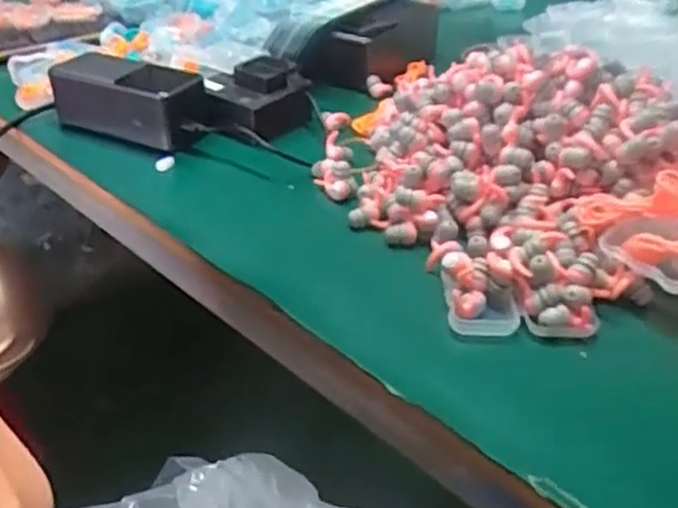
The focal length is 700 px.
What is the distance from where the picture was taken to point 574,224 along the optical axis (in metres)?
0.409

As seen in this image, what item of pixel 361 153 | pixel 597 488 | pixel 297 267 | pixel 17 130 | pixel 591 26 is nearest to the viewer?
pixel 597 488

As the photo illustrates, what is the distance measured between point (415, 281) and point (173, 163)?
0.769 feet

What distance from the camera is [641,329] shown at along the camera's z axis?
1.244 feet

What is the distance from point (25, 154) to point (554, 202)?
454mm

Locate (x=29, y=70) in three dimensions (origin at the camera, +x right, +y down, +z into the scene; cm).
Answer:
(-29.2, -17.3, 64.6)

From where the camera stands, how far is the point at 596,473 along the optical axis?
1.107ft

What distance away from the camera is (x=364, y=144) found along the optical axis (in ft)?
1.799

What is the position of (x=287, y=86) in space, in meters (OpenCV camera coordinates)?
(-0.043, -0.137, 0.572)

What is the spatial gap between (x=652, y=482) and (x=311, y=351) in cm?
17.5

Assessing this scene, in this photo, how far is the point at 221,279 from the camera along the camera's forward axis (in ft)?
1.407

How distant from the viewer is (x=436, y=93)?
0.485 meters

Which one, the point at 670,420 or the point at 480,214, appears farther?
the point at 480,214

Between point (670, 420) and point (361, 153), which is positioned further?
point (361, 153)

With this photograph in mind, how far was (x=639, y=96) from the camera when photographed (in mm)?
440

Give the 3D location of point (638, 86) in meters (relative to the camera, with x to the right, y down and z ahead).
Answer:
(0.185, -0.103, 0.445)

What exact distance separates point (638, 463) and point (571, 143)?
0.606ft

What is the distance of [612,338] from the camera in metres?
0.371

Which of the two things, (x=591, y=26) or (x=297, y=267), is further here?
(x=591, y=26)

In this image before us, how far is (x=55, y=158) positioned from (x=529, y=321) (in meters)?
0.393

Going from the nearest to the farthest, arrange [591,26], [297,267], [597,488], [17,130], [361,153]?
[597,488] < [297,267] < [361,153] < [17,130] < [591,26]

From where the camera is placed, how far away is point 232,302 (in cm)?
43.6

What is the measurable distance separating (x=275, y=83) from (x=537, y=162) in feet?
0.749
